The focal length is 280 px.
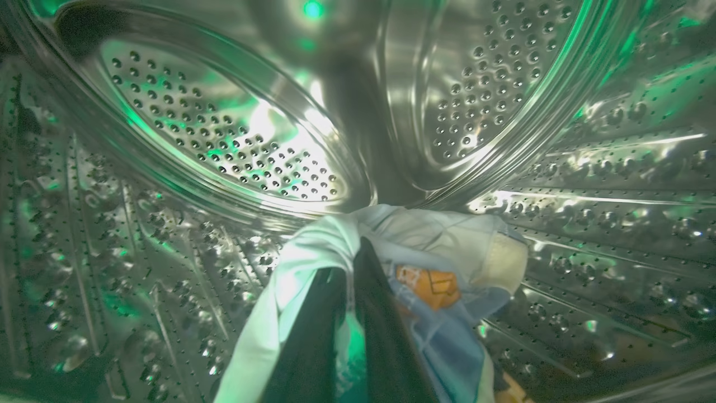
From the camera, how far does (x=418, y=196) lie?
12.30 inches

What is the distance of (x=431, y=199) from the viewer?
0.314m

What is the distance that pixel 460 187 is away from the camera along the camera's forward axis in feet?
0.996
